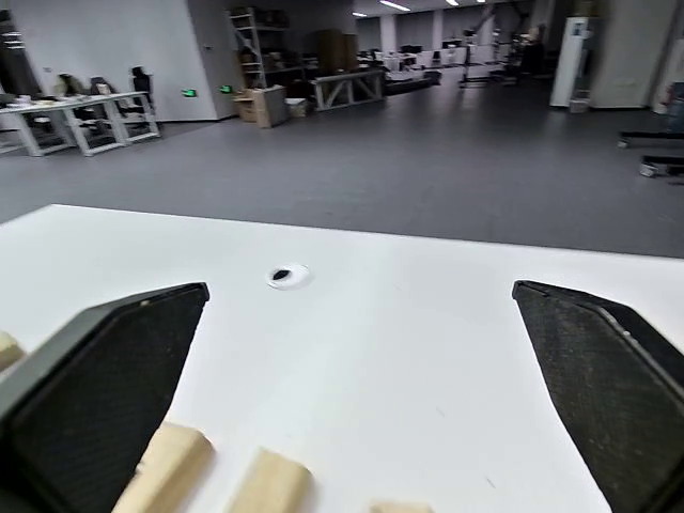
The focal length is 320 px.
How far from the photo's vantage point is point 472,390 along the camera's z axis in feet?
0.84

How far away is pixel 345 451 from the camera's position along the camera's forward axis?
0.738ft

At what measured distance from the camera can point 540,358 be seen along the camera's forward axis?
0.09m

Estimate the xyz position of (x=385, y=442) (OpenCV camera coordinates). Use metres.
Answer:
(0.021, 0.119, 0.227)

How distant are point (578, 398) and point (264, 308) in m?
0.33

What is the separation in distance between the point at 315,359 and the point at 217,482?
0.377 feet

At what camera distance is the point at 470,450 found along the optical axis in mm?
218

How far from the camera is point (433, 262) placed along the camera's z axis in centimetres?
41.1

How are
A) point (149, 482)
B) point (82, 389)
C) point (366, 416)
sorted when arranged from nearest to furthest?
point (82, 389) → point (149, 482) → point (366, 416)

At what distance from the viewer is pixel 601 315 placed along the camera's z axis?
0.07m

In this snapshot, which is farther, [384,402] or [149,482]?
[384,402]

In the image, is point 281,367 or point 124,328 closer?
point 124,328

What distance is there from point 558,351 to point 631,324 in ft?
0.06

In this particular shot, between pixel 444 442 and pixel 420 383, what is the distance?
50mm

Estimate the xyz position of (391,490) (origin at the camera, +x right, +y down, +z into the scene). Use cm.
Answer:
(2.3, 13.5, 20.2)

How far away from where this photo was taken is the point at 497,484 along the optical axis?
0.20 m

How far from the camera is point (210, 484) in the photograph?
21.3 centimetres

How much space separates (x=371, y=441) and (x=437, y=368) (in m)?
0.09

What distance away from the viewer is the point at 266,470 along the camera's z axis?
0.655 feet

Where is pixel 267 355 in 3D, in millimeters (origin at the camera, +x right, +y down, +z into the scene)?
(-83, 78, 307)

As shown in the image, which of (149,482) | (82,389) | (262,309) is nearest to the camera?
(82,389)

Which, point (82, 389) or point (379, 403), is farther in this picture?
point (379, 403)

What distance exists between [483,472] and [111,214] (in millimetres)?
779
